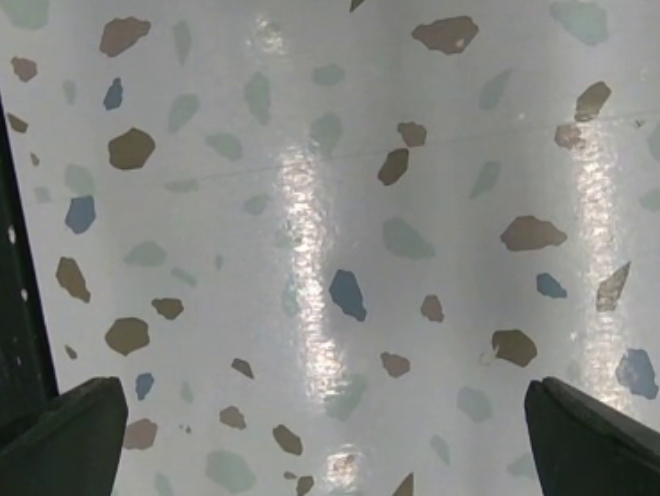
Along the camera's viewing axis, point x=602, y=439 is 10.6cm out.
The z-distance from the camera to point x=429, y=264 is 24.6cm.
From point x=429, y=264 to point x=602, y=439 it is 14.2cm.
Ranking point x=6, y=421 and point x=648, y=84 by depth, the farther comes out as point x=6, y=421.
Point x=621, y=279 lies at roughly 23.4cm from the camera.
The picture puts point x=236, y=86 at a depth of 25.3cm.
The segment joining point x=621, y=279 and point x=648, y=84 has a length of 6.3cm.
